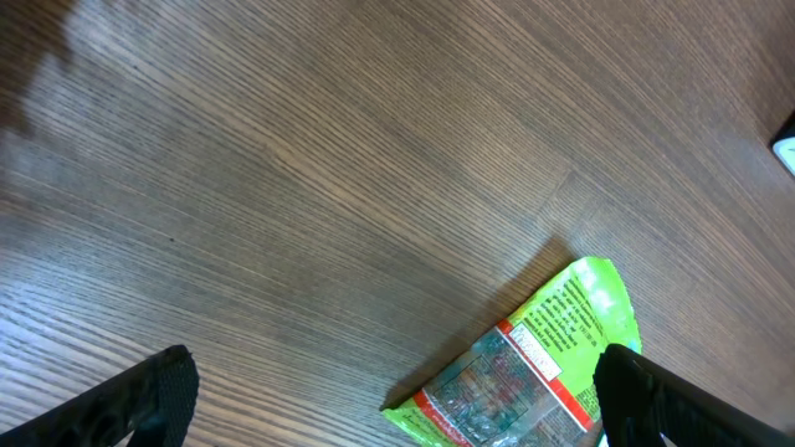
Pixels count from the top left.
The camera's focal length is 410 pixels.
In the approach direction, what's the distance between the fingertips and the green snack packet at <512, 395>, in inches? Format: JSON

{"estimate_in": 4.9}

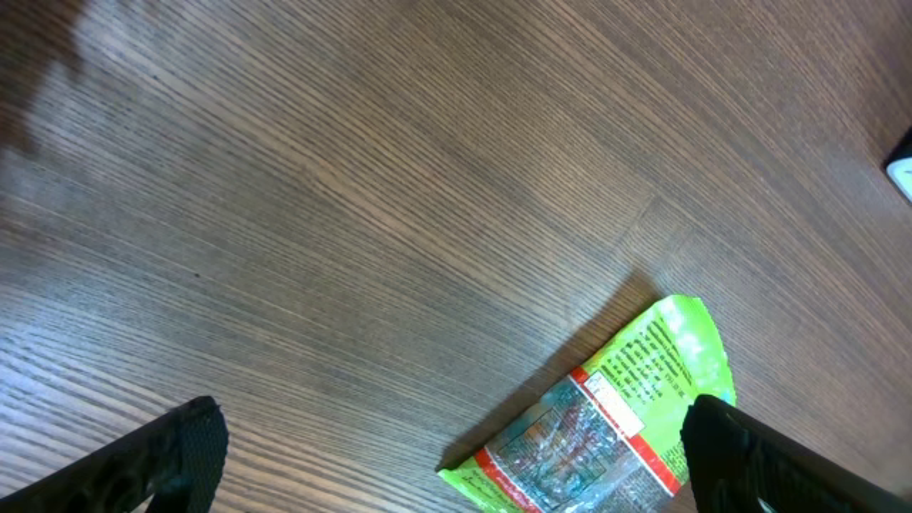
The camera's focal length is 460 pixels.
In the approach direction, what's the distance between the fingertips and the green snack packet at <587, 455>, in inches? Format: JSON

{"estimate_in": 4.9}

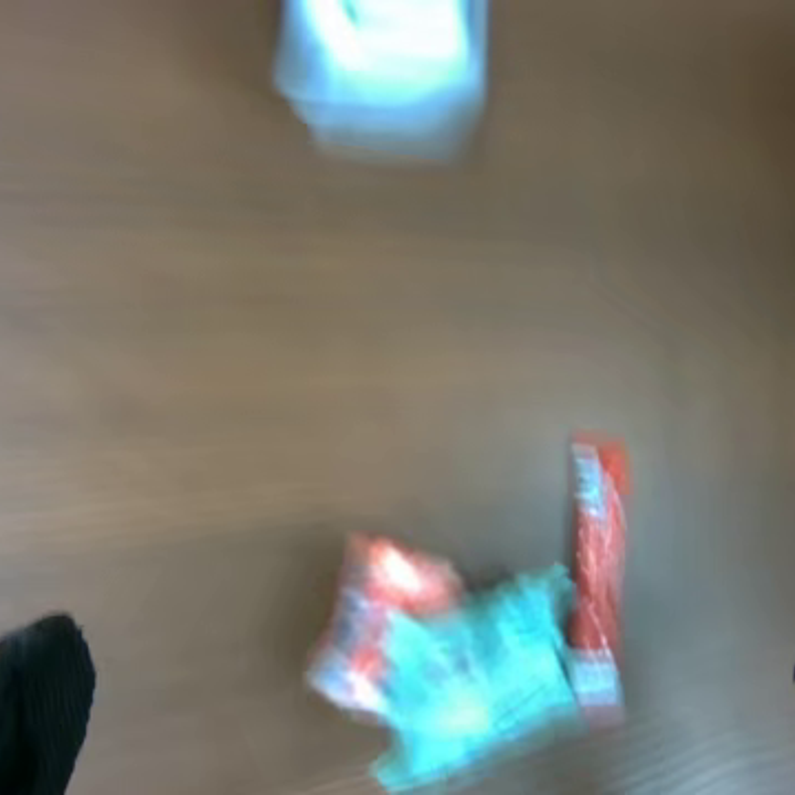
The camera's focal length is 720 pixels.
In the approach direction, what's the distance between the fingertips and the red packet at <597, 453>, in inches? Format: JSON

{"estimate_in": 12.2}

